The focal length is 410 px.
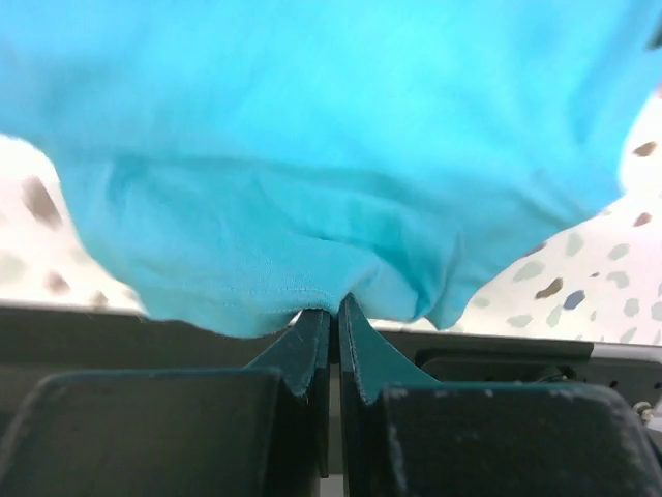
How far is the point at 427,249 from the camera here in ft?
0.69

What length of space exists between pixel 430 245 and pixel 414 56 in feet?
0.30

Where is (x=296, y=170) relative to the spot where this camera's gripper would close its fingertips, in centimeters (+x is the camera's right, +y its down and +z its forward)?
(-1.9, -5.8, 4.2)

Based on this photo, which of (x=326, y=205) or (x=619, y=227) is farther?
(x=619, y=227)

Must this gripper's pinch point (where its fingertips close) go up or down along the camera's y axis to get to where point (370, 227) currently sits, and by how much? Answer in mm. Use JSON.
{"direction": "up", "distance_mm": 32}

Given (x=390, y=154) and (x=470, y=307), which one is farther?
(x=470, y=307)

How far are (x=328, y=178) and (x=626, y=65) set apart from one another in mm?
165

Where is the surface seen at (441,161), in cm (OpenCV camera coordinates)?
(5.0, -4.6, 20.0)

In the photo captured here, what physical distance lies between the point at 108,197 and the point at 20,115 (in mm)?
45

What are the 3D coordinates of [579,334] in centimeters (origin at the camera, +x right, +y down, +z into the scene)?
(16.4, 5.5, 27.5)

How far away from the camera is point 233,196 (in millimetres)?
188

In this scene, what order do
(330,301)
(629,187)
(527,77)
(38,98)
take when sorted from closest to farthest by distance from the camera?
(330,301) < (38,98) < (527,77) < (629,187)

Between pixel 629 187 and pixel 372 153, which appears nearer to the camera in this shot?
pixel 372 153

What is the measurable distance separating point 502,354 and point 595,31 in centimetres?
18.9

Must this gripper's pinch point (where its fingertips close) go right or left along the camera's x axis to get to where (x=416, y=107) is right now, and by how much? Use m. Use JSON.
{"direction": "right", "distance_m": 0.038}

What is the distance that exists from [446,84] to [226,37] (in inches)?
4.02

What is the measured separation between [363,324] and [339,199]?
0.10 m

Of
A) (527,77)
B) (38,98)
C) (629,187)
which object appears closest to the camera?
(38,98)

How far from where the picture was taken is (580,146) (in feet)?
0.71

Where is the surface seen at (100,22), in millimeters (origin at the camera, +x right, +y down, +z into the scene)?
(-94, -91, 158)

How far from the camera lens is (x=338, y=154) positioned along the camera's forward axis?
19.2 cm

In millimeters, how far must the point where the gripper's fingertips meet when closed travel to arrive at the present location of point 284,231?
56

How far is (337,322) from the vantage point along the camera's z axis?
114 millimetres

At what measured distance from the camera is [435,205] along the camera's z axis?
0.21 meters

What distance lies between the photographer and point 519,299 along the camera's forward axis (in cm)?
25.3

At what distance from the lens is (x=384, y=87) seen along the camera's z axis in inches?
7.42

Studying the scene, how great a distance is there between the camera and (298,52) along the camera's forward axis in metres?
0.18
